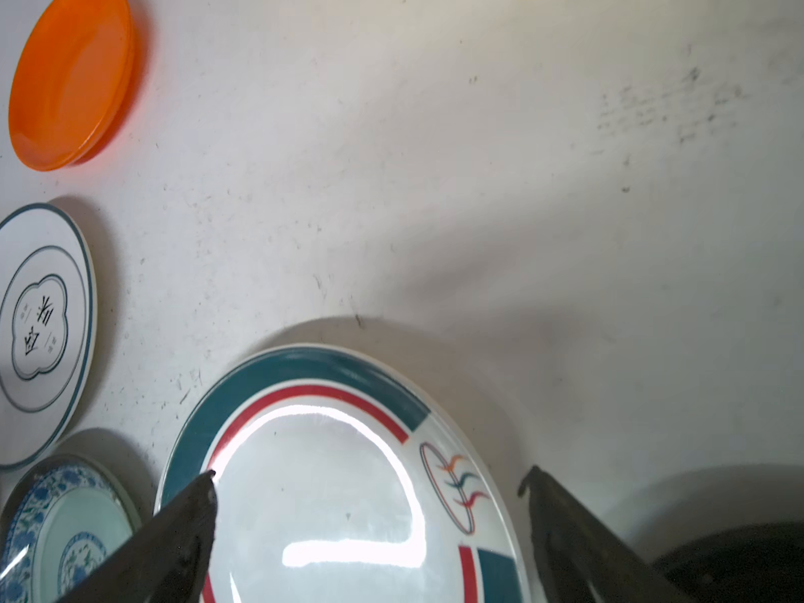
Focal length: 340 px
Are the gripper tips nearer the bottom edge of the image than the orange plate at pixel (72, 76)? yes
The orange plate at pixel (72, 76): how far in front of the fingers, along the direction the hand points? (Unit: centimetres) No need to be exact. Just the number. 27
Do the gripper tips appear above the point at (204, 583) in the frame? yes
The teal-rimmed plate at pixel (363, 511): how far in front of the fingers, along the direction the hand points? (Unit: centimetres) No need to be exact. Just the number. 4
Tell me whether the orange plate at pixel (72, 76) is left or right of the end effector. left
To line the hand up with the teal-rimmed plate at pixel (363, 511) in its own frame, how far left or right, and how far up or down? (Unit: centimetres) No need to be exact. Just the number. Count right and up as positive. -1, -7
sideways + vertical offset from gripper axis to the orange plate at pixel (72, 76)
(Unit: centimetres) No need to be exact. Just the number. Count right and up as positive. -26, 12
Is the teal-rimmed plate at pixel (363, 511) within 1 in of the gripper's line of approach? no
